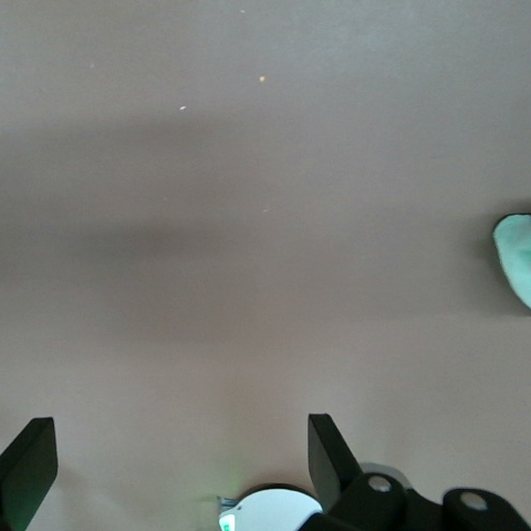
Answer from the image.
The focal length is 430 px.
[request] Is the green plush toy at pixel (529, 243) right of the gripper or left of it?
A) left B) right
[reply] B
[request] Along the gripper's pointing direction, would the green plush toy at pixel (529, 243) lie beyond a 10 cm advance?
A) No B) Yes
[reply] B
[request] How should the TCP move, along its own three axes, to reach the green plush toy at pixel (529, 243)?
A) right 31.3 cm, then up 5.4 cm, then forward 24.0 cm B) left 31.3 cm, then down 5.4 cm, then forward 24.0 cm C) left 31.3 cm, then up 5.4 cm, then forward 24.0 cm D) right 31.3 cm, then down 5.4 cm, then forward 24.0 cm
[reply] A
